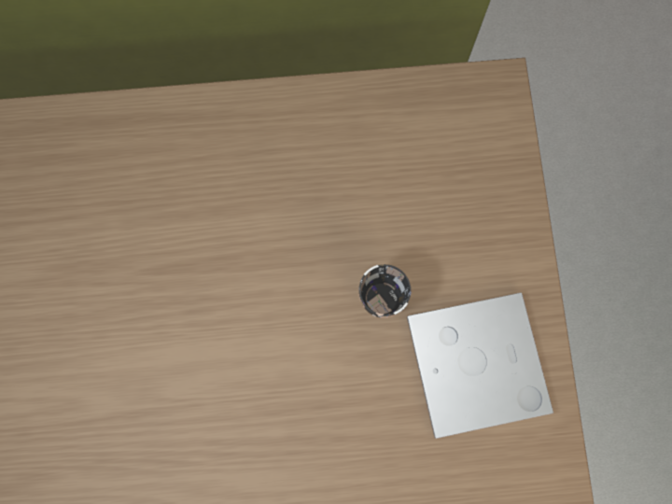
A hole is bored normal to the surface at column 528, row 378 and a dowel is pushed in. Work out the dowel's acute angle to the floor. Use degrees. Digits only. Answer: 90
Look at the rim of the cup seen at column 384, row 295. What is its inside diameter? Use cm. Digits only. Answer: 5.9
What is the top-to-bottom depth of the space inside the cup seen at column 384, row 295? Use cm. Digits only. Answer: 6.6
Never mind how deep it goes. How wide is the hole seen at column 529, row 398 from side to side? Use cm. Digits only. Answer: 3.1
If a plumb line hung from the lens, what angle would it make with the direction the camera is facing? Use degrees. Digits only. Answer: 13
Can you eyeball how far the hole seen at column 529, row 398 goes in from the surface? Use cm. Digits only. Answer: 0.7
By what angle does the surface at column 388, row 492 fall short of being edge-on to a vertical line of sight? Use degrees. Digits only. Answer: 90
